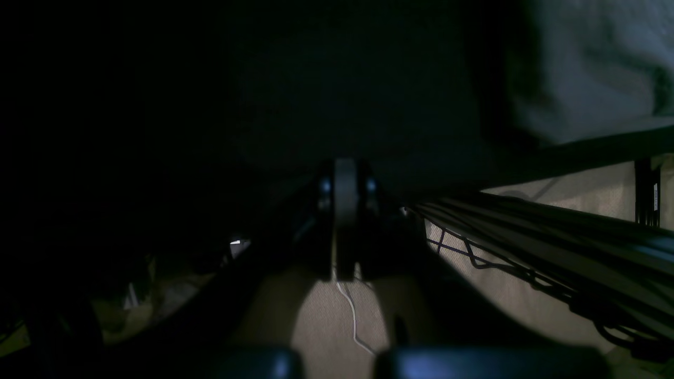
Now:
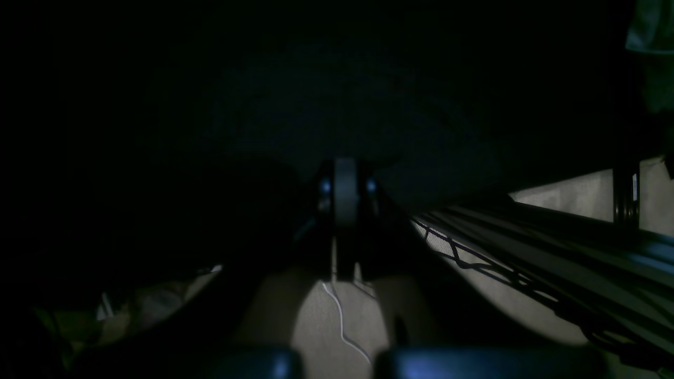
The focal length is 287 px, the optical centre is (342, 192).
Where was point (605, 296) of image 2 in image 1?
[618, 289]
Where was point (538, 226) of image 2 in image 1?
[554, 223]
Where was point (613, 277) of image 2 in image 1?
[626, 271]
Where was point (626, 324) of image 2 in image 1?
[639, 317]
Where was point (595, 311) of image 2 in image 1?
[608, 305]
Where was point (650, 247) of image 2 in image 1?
[663, 242]
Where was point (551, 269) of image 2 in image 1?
[566, 266]
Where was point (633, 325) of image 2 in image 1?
[646, 318]
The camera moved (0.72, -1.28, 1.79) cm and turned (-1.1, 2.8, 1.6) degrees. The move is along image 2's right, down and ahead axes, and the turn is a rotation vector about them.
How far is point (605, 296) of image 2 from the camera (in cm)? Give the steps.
Same point in image 1: (618, 289)
Lens distortion: small
Corrected for the turn = (618, 289) rotated by (1.1, -2.8, -1.6) degrees = (593, 272)
Disparity in y = 272 - 296 = -24 px
Pixels from centre = 272 - 192 = 80 px
Depth = (focal length * move down - pixels from centre * move ahead) / disparity = (287 * (-1.28) - 80 * 1.79) / (-24) = (-367.36 - 143.2) / (-24) = -510.56 / (-24) = 21.3 cm
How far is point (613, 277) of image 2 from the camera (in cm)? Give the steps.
Same point in image 1: (626, 271)
Lens distortion: small
Corrected for the turn = (626, 271) rotated by (1.1, -2.8, -1.6) degrees = (600, 254)
Disparity in y = 254 - 277 = -23 px
Pixels from centre = 254 - 192 = 62 px
Depth = (focal length * move down - pixels from centre * move ahead) / disparity = (287 * (-1.28) - 62 * 1.79) / (-23) = (-367.36 - 110.98) / (-23) = -478.34 / (-23) = 20.8 cm
